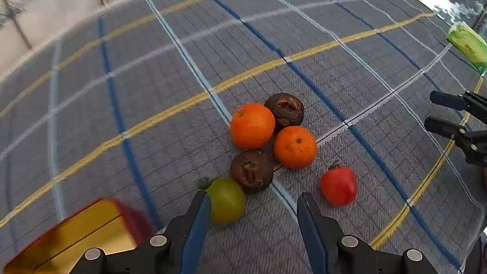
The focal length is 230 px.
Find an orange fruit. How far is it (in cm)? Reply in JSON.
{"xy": [252, 121], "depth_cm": 18.3}
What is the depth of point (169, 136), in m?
0.21
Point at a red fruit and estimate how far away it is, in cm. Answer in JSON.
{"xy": [339, 181], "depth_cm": 16.9}
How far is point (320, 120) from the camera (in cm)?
22.8
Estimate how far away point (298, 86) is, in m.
0.25
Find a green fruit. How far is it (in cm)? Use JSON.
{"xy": [228, 198], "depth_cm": 15.6}
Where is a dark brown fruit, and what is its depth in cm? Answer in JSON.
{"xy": [250, 168], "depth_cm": 17.8}
